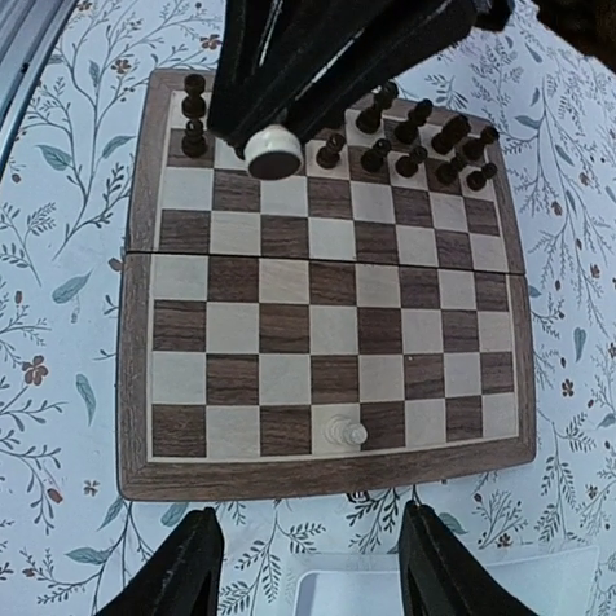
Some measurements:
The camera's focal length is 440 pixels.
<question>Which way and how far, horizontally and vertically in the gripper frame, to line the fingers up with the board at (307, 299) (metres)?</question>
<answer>Move the gripper 0.003 m to the right and 0.025 m down.</answer>
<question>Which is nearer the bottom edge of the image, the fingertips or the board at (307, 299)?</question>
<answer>The fingertips are closer to the bottom edge than the board at (307, 299).</answer>
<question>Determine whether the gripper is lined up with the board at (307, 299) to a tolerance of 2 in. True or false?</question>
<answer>True</answer>
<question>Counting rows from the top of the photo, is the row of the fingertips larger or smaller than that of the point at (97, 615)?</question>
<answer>The row number is smaller for the fingertips.</answer>
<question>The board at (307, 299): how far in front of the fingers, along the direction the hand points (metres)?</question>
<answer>0.179 m more.</answer>
